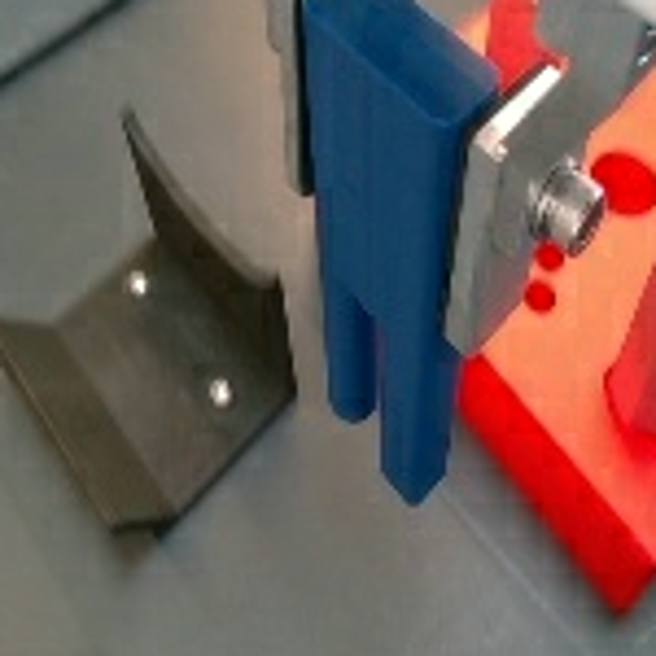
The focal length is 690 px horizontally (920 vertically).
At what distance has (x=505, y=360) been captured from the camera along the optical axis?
303 millimetres

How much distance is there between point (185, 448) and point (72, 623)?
0.259 ft

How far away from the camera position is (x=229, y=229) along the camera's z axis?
1.364ft

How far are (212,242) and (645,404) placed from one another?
0.663 feet

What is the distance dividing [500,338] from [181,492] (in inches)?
6.34

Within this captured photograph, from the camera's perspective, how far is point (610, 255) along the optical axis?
326 millimetres

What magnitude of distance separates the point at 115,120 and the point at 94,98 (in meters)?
0.025

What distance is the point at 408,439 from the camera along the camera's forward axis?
0.162 meters

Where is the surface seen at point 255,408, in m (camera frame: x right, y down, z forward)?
(-0.036, 0.031, 0.350)

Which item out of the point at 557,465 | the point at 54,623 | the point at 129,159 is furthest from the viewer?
the point at 129,159

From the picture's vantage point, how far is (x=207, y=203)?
0.426 meters

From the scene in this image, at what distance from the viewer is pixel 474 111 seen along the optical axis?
11.1 centimetres

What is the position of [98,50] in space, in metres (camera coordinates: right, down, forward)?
(-0.163, -0.148, 0.499)

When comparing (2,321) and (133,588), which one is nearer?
(133,588)

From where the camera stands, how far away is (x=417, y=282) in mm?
130

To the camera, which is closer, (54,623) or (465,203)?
(465,203)

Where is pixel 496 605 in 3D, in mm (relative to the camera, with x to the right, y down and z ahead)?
(77, 95, 304)

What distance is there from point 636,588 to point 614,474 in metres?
0.038

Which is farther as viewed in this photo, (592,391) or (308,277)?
(308,277)

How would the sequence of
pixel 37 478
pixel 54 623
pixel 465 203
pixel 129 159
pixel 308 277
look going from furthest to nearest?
1. pixel 129 159
2. pixel 308 277
3. pixel 37 478
4. pixel 54 623
5. pixel 465 203

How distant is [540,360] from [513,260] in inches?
7.40

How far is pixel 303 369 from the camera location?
36.8 centimetres

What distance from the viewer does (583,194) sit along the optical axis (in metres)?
0.106
